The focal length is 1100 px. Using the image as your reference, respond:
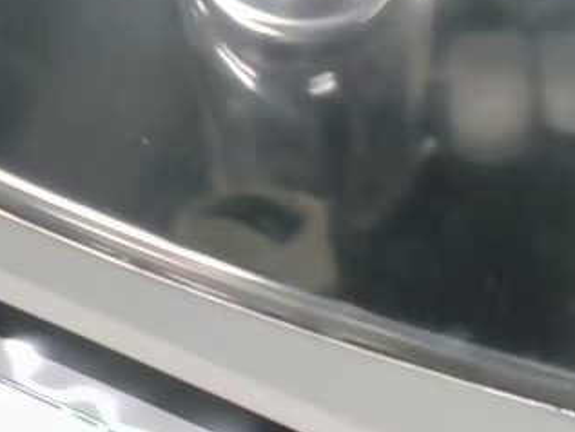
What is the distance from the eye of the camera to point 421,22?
182 mm

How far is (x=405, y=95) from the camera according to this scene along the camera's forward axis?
178 millimetres

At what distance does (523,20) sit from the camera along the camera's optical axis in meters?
0.180

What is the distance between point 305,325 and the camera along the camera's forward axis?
168 millimetres

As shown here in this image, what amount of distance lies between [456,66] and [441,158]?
0.016 meters

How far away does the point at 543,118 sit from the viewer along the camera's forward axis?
17.4 centimetres

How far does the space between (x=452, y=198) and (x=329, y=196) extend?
0.019 meters

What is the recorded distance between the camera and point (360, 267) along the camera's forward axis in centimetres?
16.8

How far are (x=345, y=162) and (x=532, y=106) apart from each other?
30 mm

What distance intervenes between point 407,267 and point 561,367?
2.6cm

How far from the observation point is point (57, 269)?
0.621ft

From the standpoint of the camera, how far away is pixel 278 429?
0.182 meters

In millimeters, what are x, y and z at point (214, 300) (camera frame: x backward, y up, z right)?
(-172, -13, -11)

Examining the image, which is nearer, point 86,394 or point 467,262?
point 467,262

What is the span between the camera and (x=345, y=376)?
18.0cm

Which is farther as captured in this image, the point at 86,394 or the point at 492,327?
the point at 86,394

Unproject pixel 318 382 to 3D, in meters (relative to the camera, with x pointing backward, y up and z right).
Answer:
(-0.181, -0.027, 0.005)

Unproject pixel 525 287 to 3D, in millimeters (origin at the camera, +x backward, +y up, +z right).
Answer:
(-166, -10, 35)

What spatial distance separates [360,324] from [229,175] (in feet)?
0.103

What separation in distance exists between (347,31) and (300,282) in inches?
1.71
